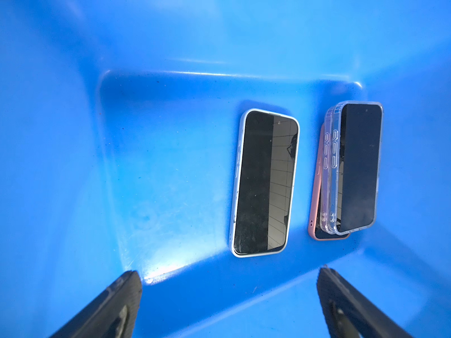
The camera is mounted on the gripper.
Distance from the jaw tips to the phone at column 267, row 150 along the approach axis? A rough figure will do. About 5 inches along the axis.
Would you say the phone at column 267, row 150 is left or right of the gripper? Right!
